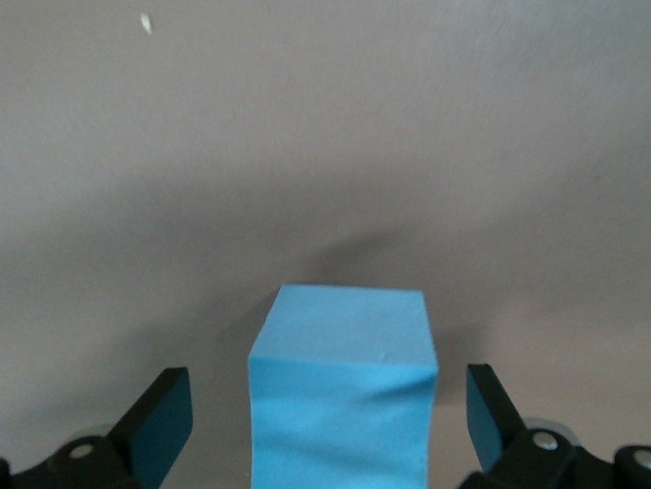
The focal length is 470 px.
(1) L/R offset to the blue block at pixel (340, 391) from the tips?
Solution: Right 0.5 cm.
